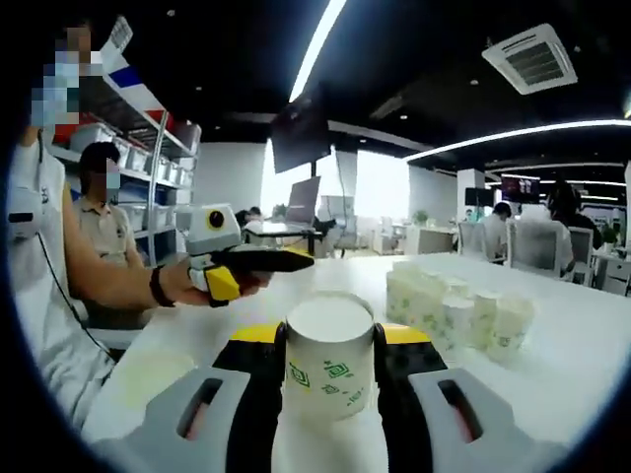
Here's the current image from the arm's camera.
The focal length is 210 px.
What's the depth of pixel (x=292, y=62) in this frame?
[1] 2.1 m
[2] 3.2 m
=> [1] 2.1 m
How far is pixel (x=327, y=324) from where the picture was taken in m? Roughly is fine.
=> 0.1 m
How far away from the viewer does pixel (x=386, y=240) sit?
[1] 2.2 m
[2] 8.9 m
[3] 18.1 m
[4] 4.4 m
=> [4] 4.4 m
What's the distance to pixel (x=238, y=173) from the camera position?
[1] 1.0 m
[2] 2.2 m
[3] 4.5 m
=> [3] 4.5 m
Can you tell how far pixel (x=423, y=86) is from the camera?
[1] 2.3 m
[2] 1.4 m
=> [1] 2.3 m
How distant is pixel (x=479, y=294) from pixel (x=386, y=240)?
[1] 2.8 m
[2] 4.3 m
[3] 6.5 m
[4] 9.9 m
=> [2] 4.3 m
Say whether pixel (x=479, y=294) is located less than 0.17 m from the camera that shot this.
[1] No
[2] Yes
=> [1] No
